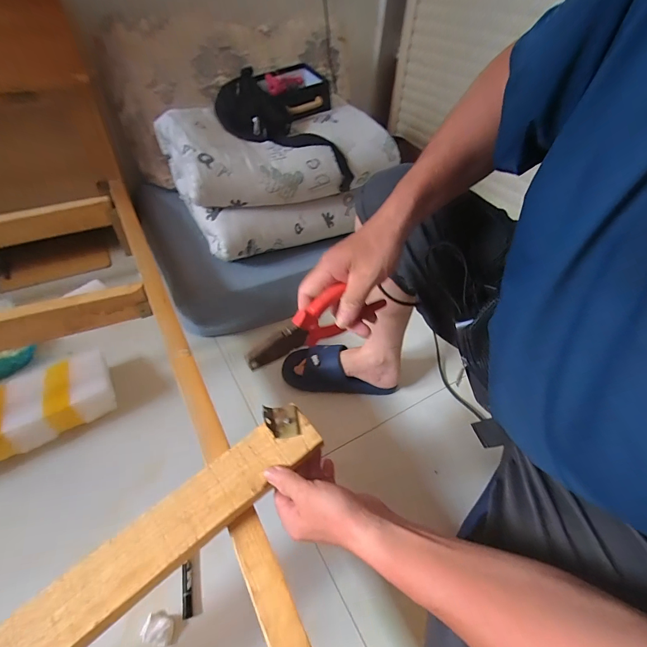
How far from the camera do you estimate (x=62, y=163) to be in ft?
3.054

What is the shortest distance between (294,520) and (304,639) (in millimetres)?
111

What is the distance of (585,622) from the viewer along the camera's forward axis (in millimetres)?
239

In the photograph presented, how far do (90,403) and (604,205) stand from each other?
2.786ft

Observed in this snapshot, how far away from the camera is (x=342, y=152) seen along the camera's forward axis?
2.791ft

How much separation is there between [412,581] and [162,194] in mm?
1154

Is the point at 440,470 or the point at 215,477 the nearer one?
the point at 215,477

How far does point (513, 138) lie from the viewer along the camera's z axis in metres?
0.330

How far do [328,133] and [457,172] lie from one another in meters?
0.578

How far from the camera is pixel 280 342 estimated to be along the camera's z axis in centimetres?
36.8

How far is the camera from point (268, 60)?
1140mm

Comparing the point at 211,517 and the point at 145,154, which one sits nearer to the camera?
the point at 211,517

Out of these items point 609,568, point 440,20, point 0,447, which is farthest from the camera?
point 440,20

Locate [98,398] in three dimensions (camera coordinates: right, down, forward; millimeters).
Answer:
(-468, 156, 705)

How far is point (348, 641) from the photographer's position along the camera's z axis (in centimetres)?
54.7

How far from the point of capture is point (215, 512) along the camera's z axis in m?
0.387

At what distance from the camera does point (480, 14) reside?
1.153 metres

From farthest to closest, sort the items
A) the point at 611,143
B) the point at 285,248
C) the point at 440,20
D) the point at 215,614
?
the point at 440,20, the point at 285,248, the point at 215,614, the point at 611,143

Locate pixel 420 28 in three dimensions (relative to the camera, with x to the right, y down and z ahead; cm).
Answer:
(32.1, -97.7, 112.5)

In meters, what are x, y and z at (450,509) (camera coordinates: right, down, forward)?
(0.249, 0.366, 0.667)

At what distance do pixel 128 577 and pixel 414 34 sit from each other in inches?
60.82

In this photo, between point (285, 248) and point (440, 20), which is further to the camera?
point (440, 20)

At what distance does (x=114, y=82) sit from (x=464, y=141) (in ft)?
3.150
